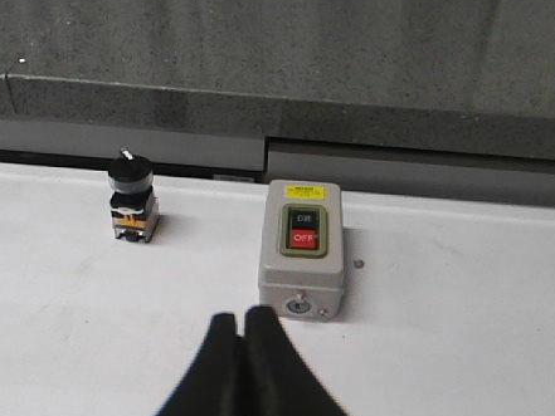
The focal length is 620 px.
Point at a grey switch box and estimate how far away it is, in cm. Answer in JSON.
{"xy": [301, 269], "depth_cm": 41.5}
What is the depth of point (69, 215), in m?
0.530
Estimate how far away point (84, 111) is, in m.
0.532
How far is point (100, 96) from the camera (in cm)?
52.1
